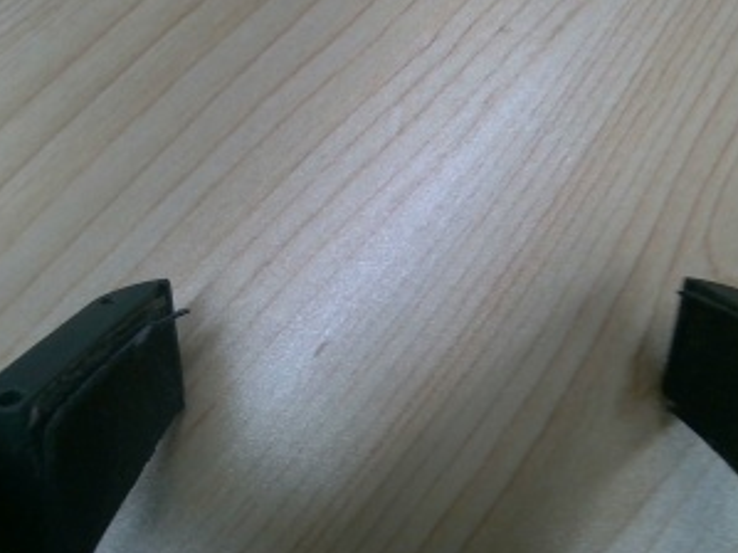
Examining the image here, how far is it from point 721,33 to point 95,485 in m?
0.146

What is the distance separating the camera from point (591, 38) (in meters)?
0.117

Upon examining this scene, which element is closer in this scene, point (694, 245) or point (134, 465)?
point (134, 465)

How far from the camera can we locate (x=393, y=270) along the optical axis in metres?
0.105

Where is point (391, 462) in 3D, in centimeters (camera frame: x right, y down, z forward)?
(0.4, 3.3, 9.7)

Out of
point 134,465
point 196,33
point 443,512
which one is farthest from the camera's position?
point 196,33

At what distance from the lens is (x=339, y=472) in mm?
96

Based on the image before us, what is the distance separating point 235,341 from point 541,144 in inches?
2.90

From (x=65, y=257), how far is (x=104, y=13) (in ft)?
0.187

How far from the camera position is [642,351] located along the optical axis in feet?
0.332

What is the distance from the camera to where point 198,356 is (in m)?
0.101

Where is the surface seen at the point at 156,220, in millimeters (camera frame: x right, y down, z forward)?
(-43, -11, 107)

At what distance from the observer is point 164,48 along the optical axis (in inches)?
4.59

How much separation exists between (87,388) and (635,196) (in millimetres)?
103

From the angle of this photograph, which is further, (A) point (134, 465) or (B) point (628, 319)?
(B) point (628, 319)

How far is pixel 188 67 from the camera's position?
0.116 metres

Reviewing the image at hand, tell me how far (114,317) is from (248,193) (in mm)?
44

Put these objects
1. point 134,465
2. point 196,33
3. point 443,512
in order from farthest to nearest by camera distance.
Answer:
point 196,33, point 443,512, point 134,465

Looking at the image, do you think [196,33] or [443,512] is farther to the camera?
[196,33]

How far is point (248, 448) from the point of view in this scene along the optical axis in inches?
3.82

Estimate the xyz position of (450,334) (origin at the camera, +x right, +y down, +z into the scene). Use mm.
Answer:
(15, 11, 102)

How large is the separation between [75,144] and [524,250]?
0.312ft

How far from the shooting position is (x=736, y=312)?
0.244 feet
